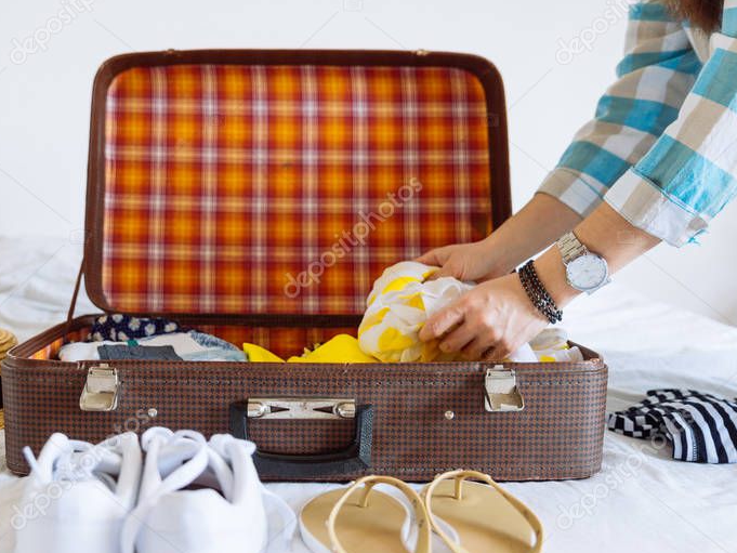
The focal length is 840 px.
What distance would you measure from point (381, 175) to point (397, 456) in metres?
0.64

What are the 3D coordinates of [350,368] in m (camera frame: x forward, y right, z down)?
(0.97, -0.02, 0.11)

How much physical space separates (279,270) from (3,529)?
74 cm

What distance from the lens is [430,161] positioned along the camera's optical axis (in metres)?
1.51

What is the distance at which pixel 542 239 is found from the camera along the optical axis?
131 centimetres

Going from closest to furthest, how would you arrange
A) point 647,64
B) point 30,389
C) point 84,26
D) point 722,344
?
point 30,389 → point 647,64 → point 722,344 → point 84,26

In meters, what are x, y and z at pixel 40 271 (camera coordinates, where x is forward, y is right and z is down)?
(2.06, -0.83, -0.01)

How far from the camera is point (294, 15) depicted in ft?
7.85

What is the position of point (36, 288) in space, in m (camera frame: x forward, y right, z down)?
(1.99, -0.81, 0.03)

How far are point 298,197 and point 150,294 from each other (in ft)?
1.02

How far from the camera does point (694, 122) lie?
92 cm

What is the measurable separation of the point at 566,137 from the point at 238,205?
1.46m

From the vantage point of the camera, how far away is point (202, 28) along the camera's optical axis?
2.34 metres

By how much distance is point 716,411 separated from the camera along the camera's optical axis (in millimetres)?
1162

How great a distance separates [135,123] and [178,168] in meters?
0.10

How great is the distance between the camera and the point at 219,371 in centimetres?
97

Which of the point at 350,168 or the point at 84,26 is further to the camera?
the point at 84,26

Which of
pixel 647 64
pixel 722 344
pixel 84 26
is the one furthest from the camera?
pixel 84 26

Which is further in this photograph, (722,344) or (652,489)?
(722,344)

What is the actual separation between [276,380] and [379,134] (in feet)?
2.19

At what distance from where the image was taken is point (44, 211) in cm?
234

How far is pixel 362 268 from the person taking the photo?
1.49 m

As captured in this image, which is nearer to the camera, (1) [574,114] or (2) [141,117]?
(2) [141,117]
